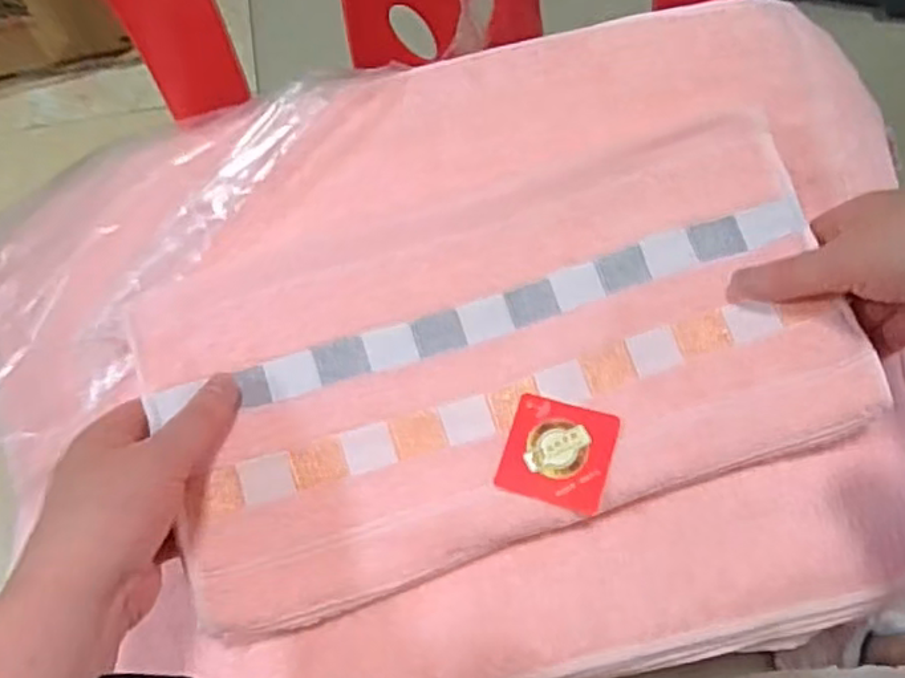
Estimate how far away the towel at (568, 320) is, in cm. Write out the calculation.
Edge pixels: (188, 569), (861, 334)
Real size ≈ 34.5 cm
Size in pixels = √((861 - 188)² + (569 - 334)²) = 713 px
Focal length ≈ 800 px
Distance = focal length · real size / size in pixels = 800 · 34.5 / 713 = 38.7 cm
